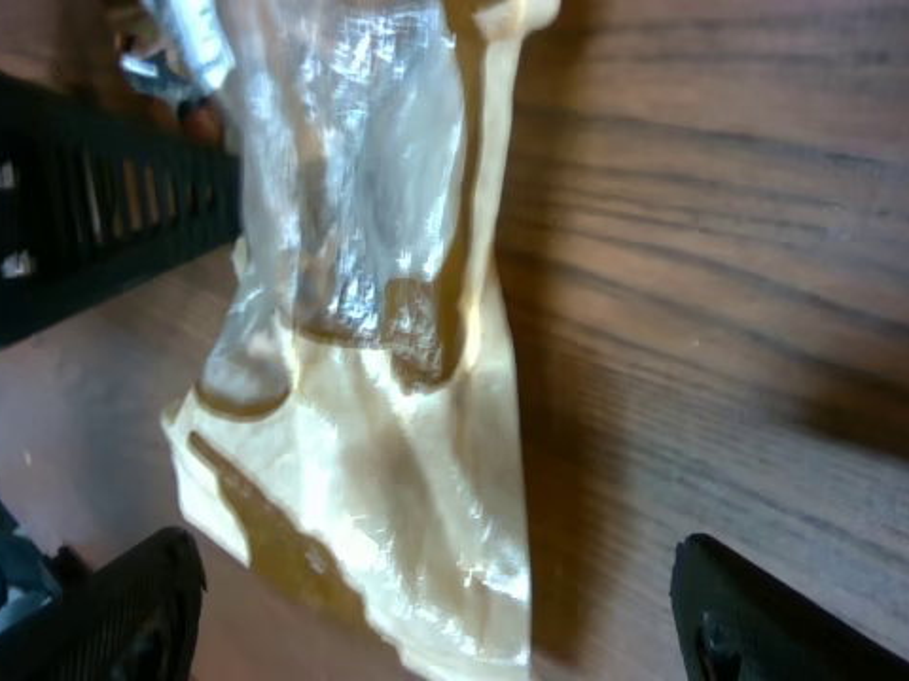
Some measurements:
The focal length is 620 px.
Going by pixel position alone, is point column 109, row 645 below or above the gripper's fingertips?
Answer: below
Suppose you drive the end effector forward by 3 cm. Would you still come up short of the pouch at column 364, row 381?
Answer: yes
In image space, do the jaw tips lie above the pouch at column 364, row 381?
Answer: no
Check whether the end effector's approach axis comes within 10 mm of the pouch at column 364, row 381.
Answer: no
